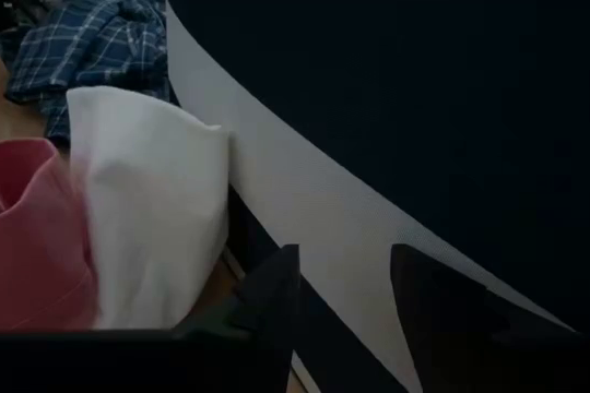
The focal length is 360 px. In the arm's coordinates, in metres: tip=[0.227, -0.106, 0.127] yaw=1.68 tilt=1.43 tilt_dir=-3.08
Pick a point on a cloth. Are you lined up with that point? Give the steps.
Cloth: at (150, 157)
Where the gripper would land, going straight down: (344, 258)
Error right in the image ≈ -0.083 m
Error up in the image ≈ 0.068 m
Image right, in the arm's axes = (cos(yaw), sin(yaw)) = (cos(1.68), sin(1.68)) = (-0.109, 0.994)
Image up, in the arm's axes = (-sin(yaw), cos(yaw)) = (-0.994, -0.109)
Move = error right × image right + error up × image up = -0.083 × (-0.109, 0.994) + 0.068 × (-0.994, -0.109) = (-0.059, -0.090) m
New position = tip + move = (0.227, -0.106) + (-0.059, -0.090) = (0.168, -0.196) m
Distance to move = √((-0.059)² + (-0.090)²) = 0.108 m
Lined up (within 0.02 m)? 0.108 ≥ 0.02, so no
